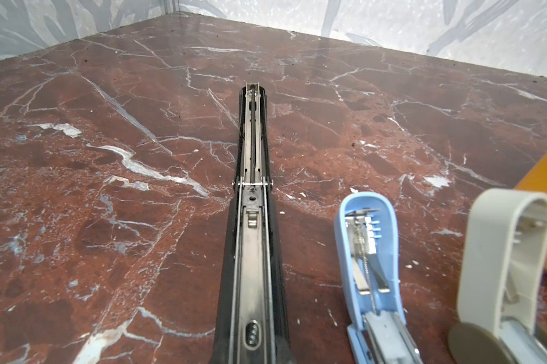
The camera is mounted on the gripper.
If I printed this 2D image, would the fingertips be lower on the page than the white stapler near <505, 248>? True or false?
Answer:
True.
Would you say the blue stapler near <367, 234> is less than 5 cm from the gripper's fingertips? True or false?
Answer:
False.
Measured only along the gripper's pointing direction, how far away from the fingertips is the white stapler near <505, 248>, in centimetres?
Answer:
Estimated 1.1 cm.
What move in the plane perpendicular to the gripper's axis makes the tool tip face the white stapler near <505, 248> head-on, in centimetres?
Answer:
It needs 9.7 cm right and 3.6 cm up.
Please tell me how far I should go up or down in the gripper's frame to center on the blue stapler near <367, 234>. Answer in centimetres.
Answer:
It's 2.4 cm up in the gripper's frame.
